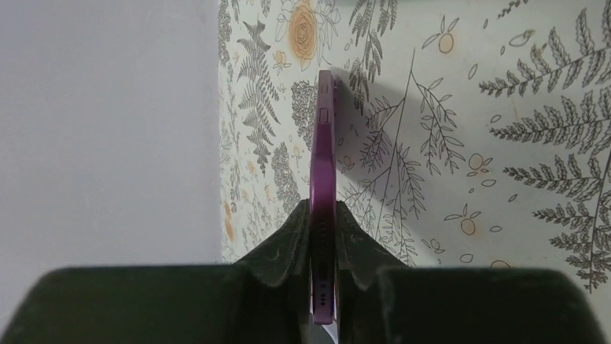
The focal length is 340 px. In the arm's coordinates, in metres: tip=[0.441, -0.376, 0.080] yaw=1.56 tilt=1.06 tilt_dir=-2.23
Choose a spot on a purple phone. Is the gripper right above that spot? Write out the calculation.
Purple phone: at (322, 156)
Going straight down, the gripper lands at: (421, 177)
Error right in the picture ≈ 0.024 m (measured in the arm's xy plane; from this camera angle, the point appears left of the landing spot)
Error up in the picture ≈ 0.032 m
Picture right, in the arm's axes = (cos(yaw), sin(yaw)) = (cos(1.56), sin(1.56)) = (0.011, 1.000)
Picture up, in the arm's axes = (-sin(yaw), cos(yaw)) = (-1.000, 0.011)
Move = error right × picture right + error up × picture up = 0.024 × (0.011, 1.000) + 0.032 × (-1.000, 0.011) = (-0.032, 0.024) m
Target = tip + move = (0.441, -0.376) + (-0.032, 0.024) = (0.409, -0.352) m
Length of the move = √((-0.032)² + 0.024²) = 0.040 m
Lined up (within 0.02 m)? 0.040 ≥ 0.02, so no
